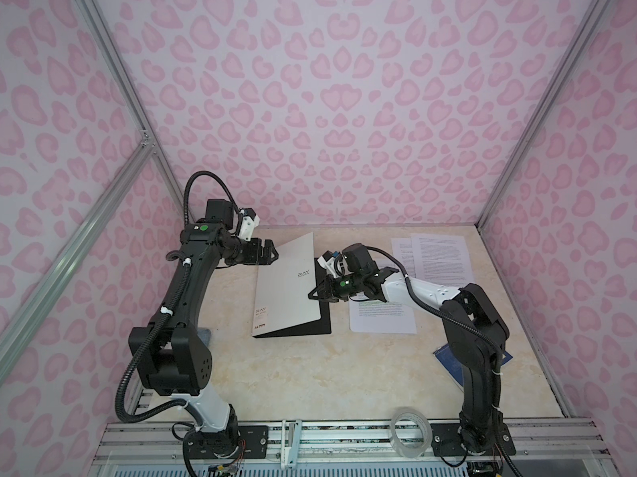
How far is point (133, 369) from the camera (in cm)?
39.4
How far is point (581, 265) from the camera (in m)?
0.809
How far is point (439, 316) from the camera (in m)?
0.506
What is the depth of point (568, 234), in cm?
84.9
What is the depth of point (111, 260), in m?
0.797
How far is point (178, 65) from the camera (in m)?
0.812
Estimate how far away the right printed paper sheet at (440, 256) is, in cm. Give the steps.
Endpoints: (411, 256), (469, 256)
Real size ≈ 21.7 cm
Apparent size = 469 - 411 = 58 px
Focal length ≈ 300 px
Distance = focal length × real size / apparent size = 300 × 21.7 / 58 = 112.2 cm
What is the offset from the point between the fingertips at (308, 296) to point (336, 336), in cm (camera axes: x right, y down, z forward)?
8.5, 13.3, 4.8
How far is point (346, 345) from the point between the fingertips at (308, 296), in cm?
19.7
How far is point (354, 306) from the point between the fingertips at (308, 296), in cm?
19.7
